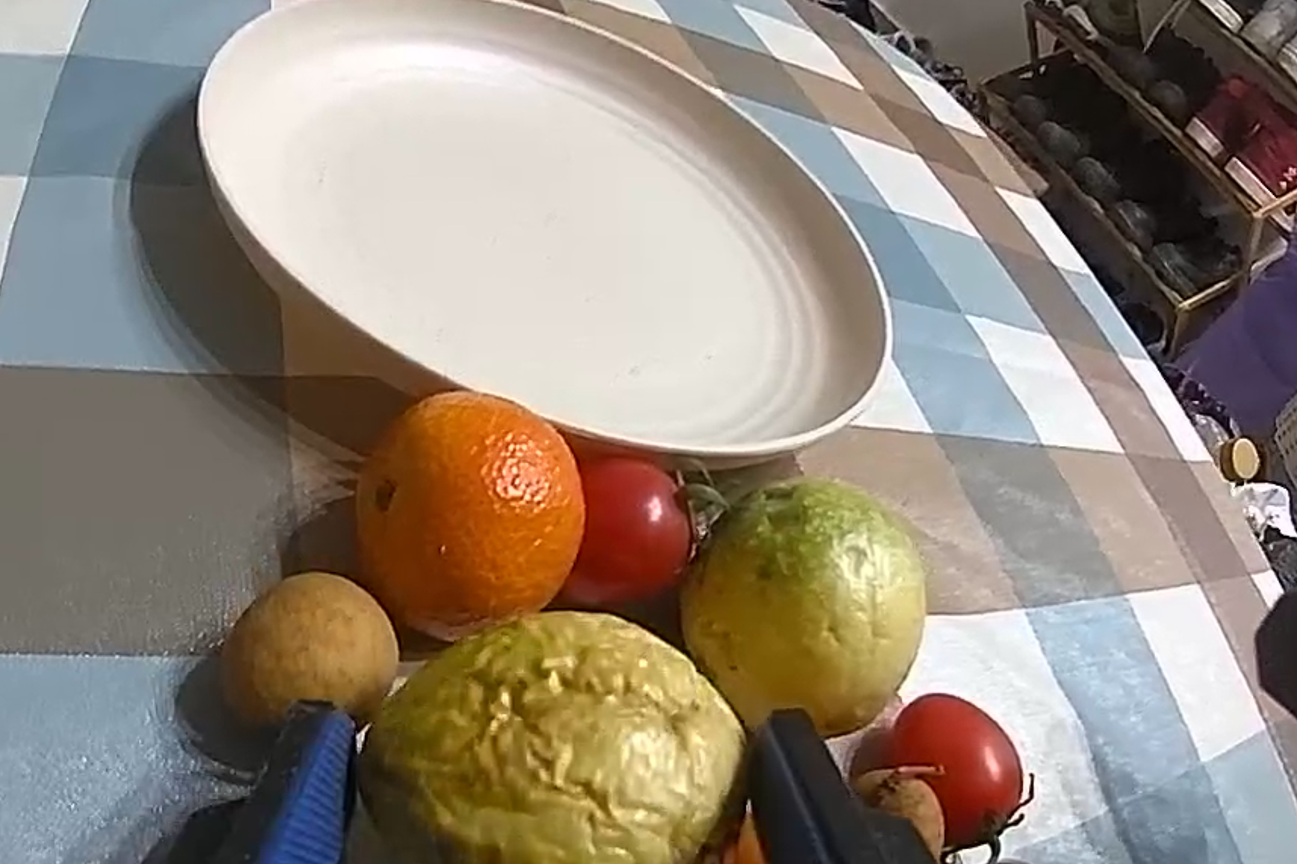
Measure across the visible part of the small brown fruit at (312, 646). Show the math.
Physical size: about 2.7 cm
Edge pixels: (220, 656), (396, 638)
Size in the image = sqrt((396 - 220)^2 + (656 - 638)^2) = 177 px
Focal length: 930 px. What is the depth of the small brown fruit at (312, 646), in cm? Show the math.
Distance from the camera = focal length * physical size / size in the image = 930 * 2.7 / 177 = 14.2 cm
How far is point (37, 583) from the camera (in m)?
0.143
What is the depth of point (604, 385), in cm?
22.3
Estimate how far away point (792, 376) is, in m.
0.251
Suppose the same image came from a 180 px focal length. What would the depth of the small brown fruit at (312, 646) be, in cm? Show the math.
Distance from the camera = focal length * physical size / size in the image = 180 * 2.7 / 177 = 2.7 cm
